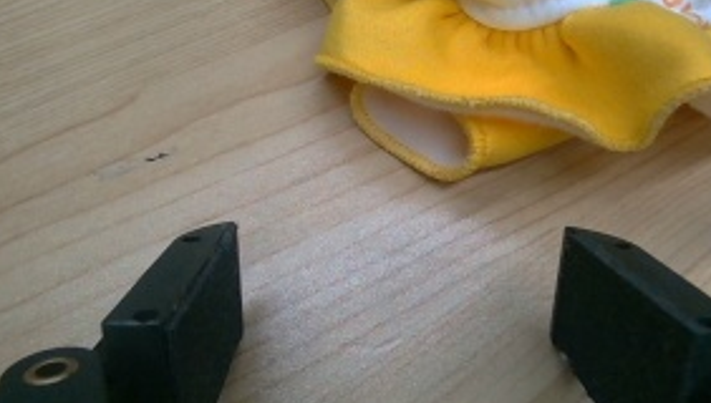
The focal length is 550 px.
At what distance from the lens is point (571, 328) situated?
0.091 meters

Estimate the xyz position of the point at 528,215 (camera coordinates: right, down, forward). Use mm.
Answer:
(38, 3, 121)

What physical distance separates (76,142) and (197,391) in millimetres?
84

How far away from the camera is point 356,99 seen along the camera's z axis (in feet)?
0.433

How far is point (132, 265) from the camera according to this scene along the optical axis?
0.368 ft

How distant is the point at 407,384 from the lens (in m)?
0.100

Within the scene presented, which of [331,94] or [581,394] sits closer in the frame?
[581,394]

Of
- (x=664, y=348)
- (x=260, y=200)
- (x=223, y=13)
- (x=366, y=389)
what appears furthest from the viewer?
(x=223, y=13)

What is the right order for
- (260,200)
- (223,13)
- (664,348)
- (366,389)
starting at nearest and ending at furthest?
1. (664,348)
2. (366,389)
3. (260,200)
4. (223,13)

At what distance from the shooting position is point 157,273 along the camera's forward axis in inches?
2.94

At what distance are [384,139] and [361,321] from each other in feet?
0.144

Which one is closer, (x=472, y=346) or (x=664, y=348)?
(x=664, y=348)

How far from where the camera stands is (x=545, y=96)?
12.1 centimetres

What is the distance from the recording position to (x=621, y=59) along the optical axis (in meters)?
0.108

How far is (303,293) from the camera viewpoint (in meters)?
0.109

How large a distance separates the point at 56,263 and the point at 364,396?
0.069 m

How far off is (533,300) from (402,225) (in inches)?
1.22

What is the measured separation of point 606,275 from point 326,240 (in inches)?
2.24

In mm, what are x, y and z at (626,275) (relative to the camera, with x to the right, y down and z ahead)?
(37, 10, 75)

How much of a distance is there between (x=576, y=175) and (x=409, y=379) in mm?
62

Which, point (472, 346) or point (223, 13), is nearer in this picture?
point (472, 346)

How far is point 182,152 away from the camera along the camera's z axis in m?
0.129

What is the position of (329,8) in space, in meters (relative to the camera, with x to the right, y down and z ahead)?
(-0.007, -0.054, 0.156)
